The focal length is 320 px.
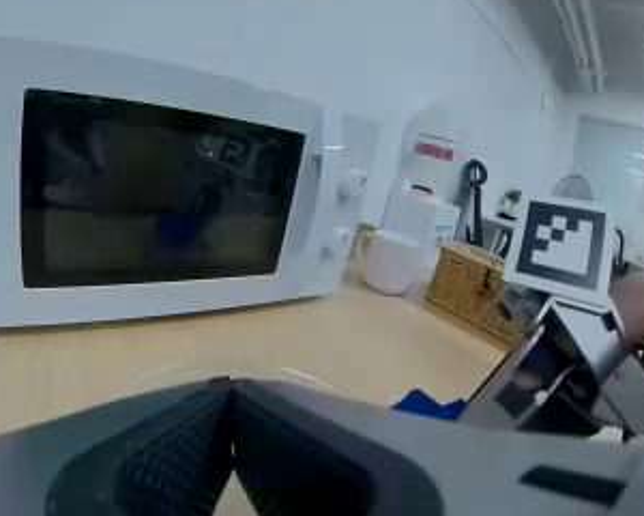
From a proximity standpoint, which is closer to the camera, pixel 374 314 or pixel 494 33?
pixel 374 314

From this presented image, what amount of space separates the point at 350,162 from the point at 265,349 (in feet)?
0.795

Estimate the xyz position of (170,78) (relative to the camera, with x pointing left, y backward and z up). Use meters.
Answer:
(0.117, -0.216, 0.145)

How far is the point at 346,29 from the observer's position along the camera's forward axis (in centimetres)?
121.4

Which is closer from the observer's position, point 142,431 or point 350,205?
point 142,431

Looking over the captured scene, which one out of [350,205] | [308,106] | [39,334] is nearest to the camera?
[39,334]

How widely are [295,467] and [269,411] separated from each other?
0.016m

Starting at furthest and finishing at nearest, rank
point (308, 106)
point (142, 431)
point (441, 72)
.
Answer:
point (441, 72) > point (308, 106) > point (142, 431)

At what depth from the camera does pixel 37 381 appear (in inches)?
7.28

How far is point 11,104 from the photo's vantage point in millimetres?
143

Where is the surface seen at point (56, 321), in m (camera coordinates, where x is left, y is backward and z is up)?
(0.233, -0.230, -0.066)

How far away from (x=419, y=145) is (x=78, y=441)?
6.007 feet

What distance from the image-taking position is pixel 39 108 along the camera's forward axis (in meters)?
0.159

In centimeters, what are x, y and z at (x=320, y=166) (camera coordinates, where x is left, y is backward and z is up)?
(-0.1, -35.7, 10.1)

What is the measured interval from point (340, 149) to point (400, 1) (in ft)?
5.189

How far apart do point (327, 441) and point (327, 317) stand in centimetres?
37.2

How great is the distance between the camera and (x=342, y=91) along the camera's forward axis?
130.9 centimetres

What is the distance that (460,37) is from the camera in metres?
1.839

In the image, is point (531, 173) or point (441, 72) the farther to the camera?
point (531, 173)

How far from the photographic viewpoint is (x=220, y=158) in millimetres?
281

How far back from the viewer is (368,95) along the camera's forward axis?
55.98 inches

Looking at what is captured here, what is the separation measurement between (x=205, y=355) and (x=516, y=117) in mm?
3550

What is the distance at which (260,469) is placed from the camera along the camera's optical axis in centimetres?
8.8
